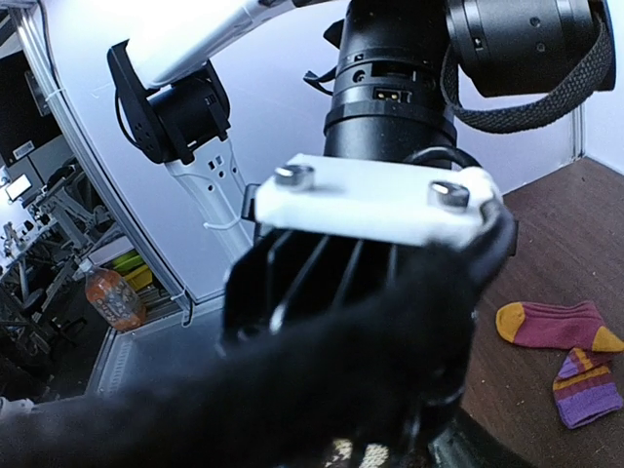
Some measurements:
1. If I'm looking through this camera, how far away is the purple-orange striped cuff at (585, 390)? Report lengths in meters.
Around 0.263 m
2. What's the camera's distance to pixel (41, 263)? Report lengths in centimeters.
Around 254.9 cm
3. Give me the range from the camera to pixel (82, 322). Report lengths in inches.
Around 97.6 in
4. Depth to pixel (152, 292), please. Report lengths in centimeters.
Around 77.0 cm
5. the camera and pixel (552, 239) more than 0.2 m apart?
Yes
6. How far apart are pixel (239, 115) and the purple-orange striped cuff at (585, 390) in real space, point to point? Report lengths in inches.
Around 25.1 in
